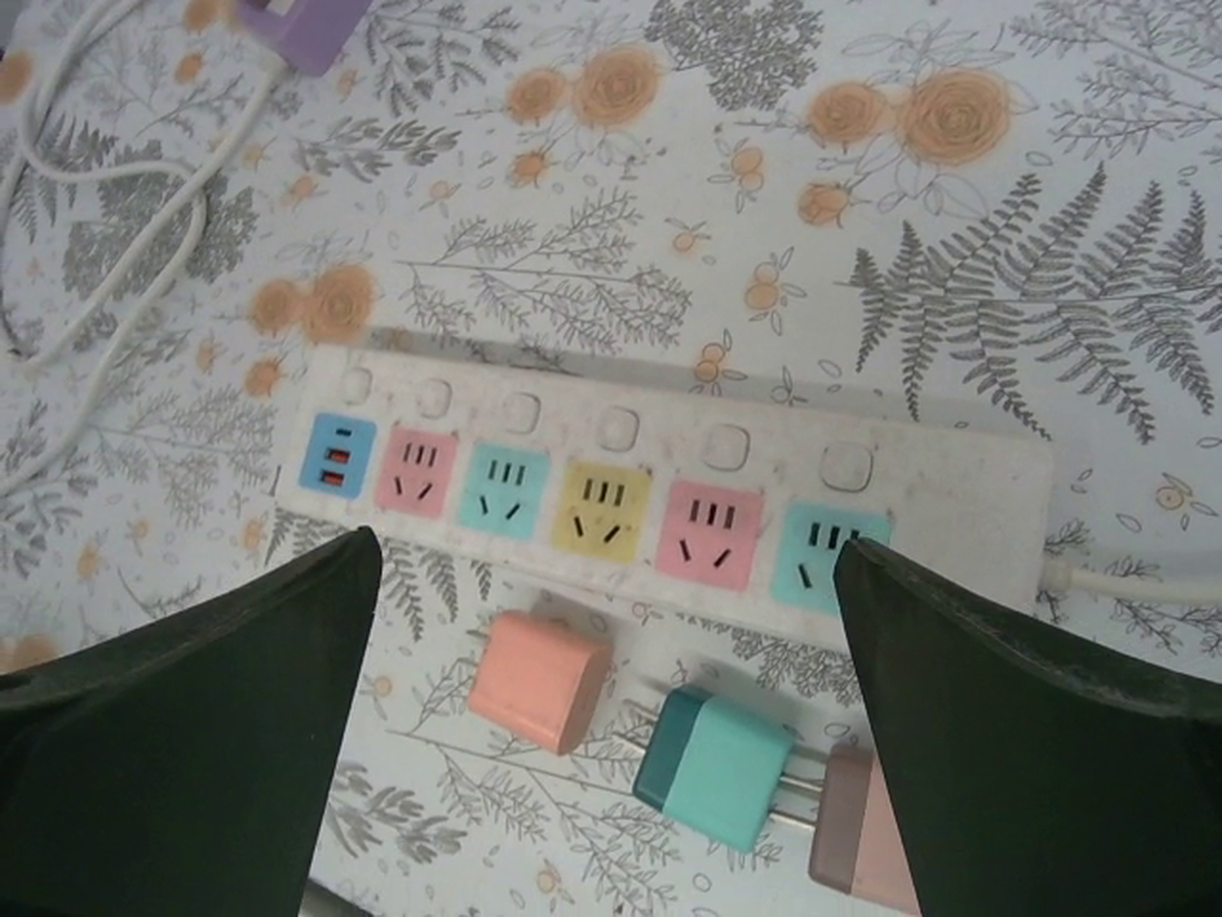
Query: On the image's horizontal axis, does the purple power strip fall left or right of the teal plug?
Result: Left.
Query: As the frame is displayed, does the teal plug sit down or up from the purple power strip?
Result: Down.
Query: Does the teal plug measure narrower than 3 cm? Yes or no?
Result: No.
